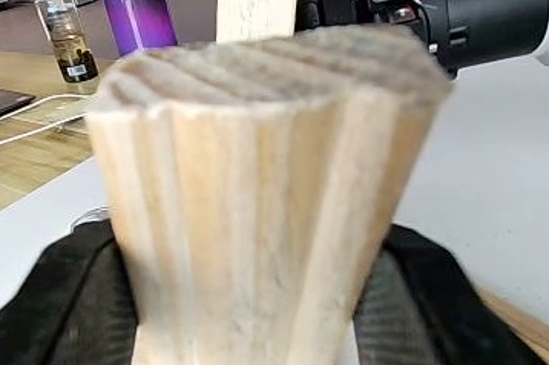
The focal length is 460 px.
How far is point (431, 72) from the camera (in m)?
0.06
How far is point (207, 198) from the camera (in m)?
0.07
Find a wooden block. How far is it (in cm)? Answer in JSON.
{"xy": [255, 158], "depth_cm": 6.3}
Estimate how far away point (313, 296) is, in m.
0.08
